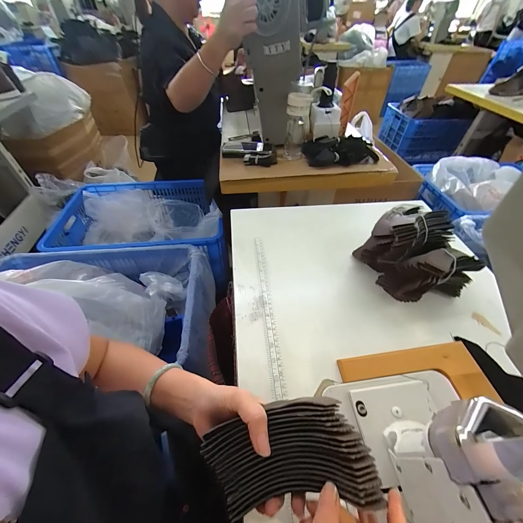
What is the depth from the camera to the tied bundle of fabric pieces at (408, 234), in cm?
46.4
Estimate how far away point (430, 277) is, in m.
0.394
